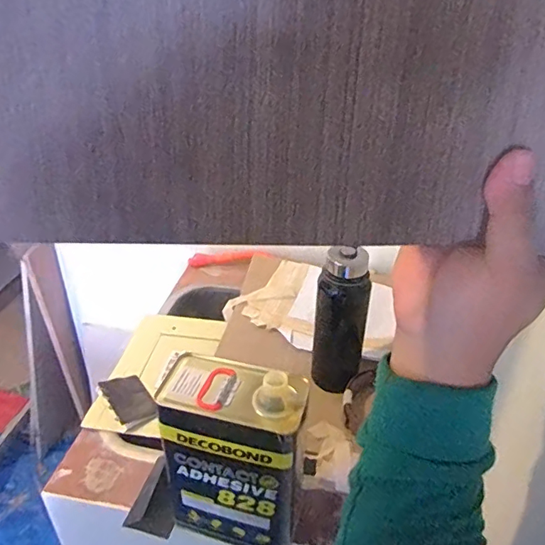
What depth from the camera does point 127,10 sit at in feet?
0.740

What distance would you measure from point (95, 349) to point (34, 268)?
1.007 feet

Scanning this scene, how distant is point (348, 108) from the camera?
24.3 cm

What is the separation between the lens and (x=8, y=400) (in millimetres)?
1879

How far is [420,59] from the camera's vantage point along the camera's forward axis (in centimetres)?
23.3

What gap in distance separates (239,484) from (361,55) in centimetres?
49.9

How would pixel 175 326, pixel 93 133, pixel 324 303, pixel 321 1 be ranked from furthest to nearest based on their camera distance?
pixel 175 326 → pixel 324 303 → pixel 93 133 → pixel 321 1

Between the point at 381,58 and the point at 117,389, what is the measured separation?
74.8cm

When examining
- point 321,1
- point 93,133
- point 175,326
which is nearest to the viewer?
point 321,1

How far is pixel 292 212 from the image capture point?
0.860 ft

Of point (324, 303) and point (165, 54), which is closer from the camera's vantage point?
point (165, 54)

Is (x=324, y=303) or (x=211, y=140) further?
(x=324, y=303)

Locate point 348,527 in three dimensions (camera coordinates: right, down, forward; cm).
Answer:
(4.9, 16.6, 32.3)

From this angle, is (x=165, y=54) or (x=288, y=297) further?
(x=288, y=297)

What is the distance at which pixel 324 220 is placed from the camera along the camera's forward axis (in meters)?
0.264

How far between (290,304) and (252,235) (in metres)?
0.779

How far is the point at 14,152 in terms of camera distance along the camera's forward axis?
0.247m

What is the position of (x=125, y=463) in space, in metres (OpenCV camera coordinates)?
(-0.223, 0.290, 0.755)

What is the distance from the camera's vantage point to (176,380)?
0.571 m

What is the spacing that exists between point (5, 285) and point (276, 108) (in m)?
2.437

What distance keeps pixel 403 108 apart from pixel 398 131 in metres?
0.011

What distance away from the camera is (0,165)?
24.8cm

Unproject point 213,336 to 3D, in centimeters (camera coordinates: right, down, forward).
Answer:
(-11.8, 12.9, 99.2)
